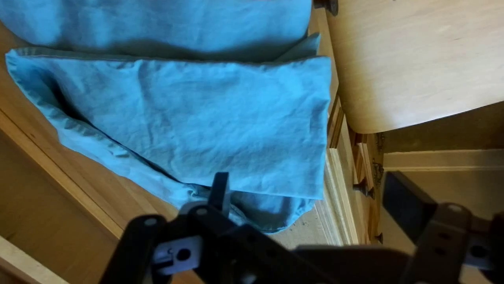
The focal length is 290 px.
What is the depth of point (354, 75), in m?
0.592
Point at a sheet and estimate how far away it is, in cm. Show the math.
Location: (220, 122)
Opposite edges: (45, 116), (327, 116)
Span in pixels = 327 - 45 = 282 px
Actual span ≈ 25.9 cm
Distance = focal length × actual span / span in pixels = 290 × 25.9 / 282 = 26.6 cm
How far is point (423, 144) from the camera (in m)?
1.139
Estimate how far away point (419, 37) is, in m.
0.516
